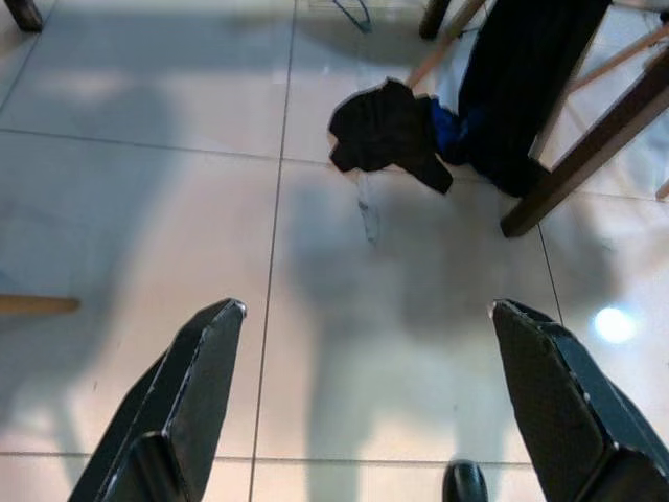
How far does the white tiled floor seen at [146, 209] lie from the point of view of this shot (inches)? approximately 33.9 inches
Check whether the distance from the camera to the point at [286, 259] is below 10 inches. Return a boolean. false
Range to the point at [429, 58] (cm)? approximately 96.3 centimetres
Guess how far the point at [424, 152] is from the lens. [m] approximately 0.982 metres
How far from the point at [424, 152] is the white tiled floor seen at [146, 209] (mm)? approximately 614 millimetres
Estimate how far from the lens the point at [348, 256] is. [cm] approximately 87.5 centimetres
